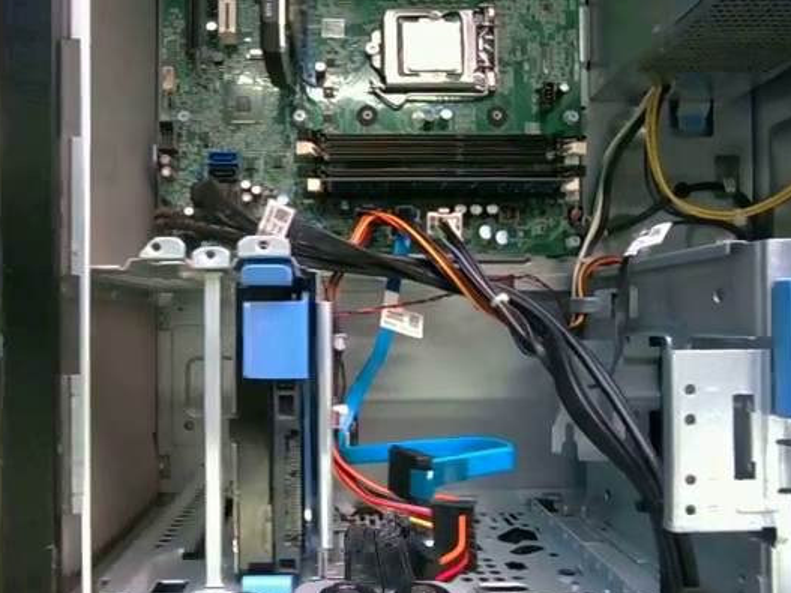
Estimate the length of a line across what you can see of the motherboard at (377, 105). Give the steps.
Physical size ≈ 24.3 cm
Endpoints: (159, 105), (581, 105)
Size in the image = 581 - 159 = 422 px
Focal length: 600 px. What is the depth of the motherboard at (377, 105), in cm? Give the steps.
Distance = focal length * physical size / size in the image = 600 * 24.3 / 422 = 34.5 cm
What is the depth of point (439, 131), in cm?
34.0
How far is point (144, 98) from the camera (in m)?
0.322
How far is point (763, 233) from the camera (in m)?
0.328
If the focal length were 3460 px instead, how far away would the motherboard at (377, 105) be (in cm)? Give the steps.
Distance = focal length * physical size / size in the image = 3460 * 24.3 / 422 = 199.2 cm
